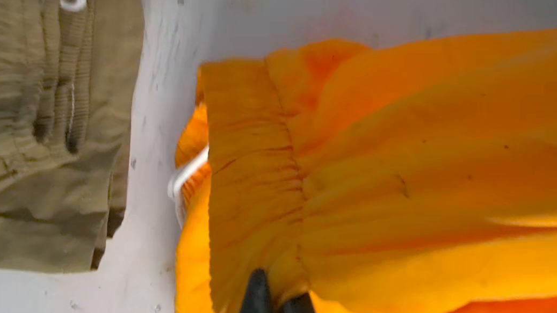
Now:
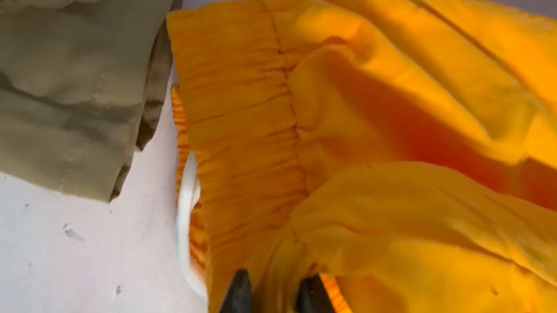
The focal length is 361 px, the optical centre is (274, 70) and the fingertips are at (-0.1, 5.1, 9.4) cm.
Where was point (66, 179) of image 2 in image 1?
[65, 264]
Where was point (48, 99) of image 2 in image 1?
[52, 220]
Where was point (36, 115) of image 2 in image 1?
[46, 231]
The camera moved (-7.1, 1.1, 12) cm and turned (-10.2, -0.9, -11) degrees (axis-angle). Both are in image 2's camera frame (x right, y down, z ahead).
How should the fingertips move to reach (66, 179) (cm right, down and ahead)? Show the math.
In image 1: (65, 264)
Lens distortion: small, but non-square pixels can throw off triangulation
Estimated depth: about 13.3 cm
Right of the camera: about -7.6 cm
Down from the camera: about 3.7 cm
From the fingertips = (right, down, depth) - fingertips = (-7.6, 3.7, 13.3) - (-0.1, 5.1, 9.4) = (-7.5, -1.4, 3.9) cm
Between the fingers? no
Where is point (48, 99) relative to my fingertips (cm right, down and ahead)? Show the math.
In image 1: (52, 220)
Lens distortion: small, but non-square pixels can throw off triangulation
Estimated depth: about 14.2 cm
Right of the camera = (x - centre x) * depth / focal length = (48 - 274) * 14.2 / 361 = -8.9 cm
Down from the camera = (y - centre y) * depth / focal length = (99 - 70) * 14.2 / 361 = 1.1 cm
From the fingertips = (right, down, depth) - fingertips = (-8.9, 1.1, 14.2) - (-0.1, 5.1, 9.4) = (-8.8, -4.0, 4.8) cm
Between the fingers? no
